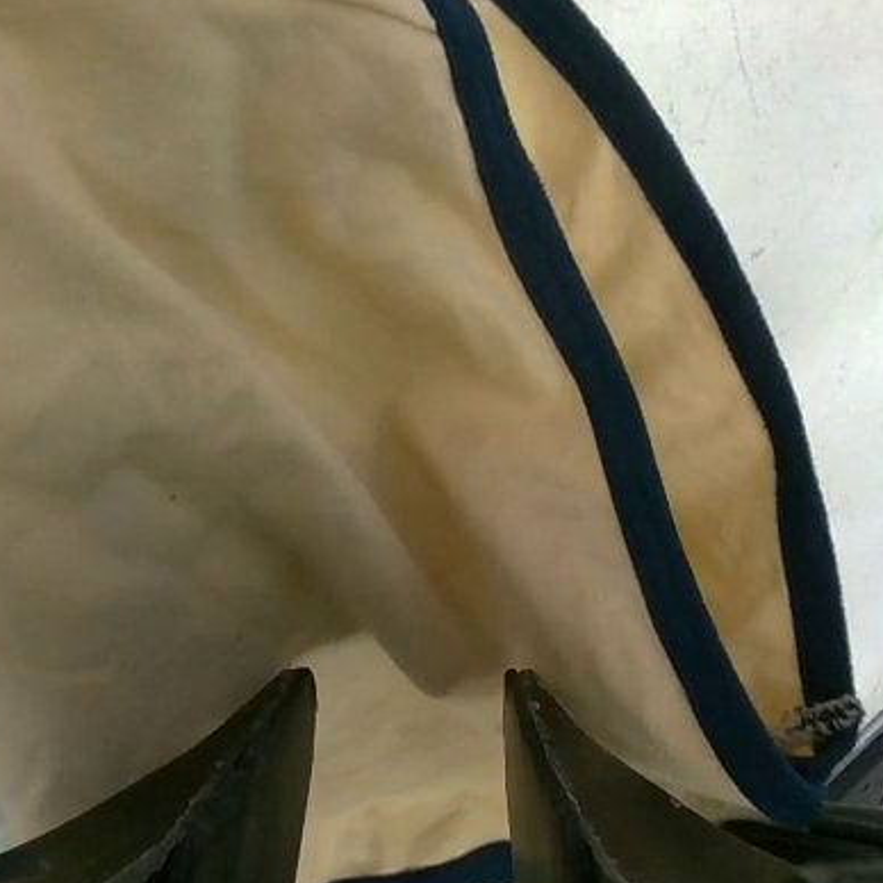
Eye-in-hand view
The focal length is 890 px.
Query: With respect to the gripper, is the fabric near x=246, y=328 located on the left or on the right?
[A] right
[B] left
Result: B
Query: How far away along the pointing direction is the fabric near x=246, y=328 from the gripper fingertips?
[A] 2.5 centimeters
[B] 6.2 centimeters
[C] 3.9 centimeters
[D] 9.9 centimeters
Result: A
